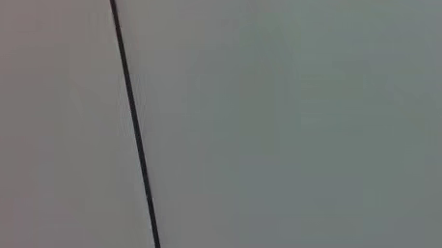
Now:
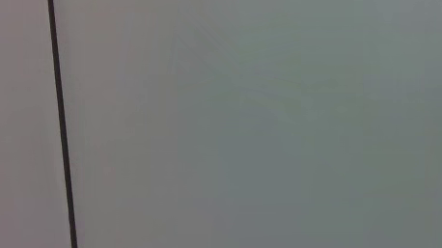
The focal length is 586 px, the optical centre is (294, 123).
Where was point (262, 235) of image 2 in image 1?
[337, 237]
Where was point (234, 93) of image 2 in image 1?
[300, 99]
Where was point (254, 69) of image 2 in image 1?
[317, 74]
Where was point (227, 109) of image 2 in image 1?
[294, 116]
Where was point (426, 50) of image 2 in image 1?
out of view
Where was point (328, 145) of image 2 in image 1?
[396, 142]
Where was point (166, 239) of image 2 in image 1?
out of view
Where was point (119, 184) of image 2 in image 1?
[198, 198]
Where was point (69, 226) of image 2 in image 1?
[156, 242]
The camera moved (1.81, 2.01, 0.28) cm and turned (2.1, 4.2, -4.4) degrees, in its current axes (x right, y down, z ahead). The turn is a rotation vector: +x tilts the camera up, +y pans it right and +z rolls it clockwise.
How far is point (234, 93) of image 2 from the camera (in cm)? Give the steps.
Same point in image 1: (300, 99)
Lens distortion: small
Without the rotation = (300, 99) rotated by (-2.1, -4.2, 4.4) degrees = (258, 119)
Disparity in y = 119 - 93 = 26 px
Pixels from centre = 119 - 123 = -4 px
Depth = (focal length * move down - pixels from centre * move ahead) / disparity = (586 * 2.01 - (-4) * 0.28) / 26 = (1177.86 - (-1.12)) / 26 = 1178.98 / 26 = 45.3 cm
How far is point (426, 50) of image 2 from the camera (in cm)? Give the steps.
Same point in image 1: out of view, so can't triangulate
Depth ~ 53.7 cm
